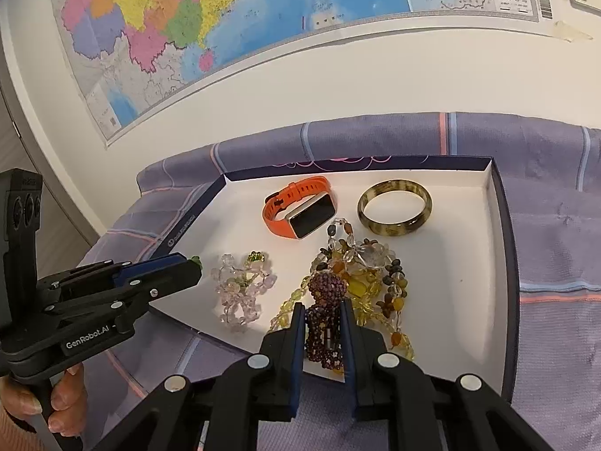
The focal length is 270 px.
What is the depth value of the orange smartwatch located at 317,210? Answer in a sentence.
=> I'd estimate 8.7 in.
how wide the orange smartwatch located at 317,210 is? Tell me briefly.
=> Maybe 2.4 in.
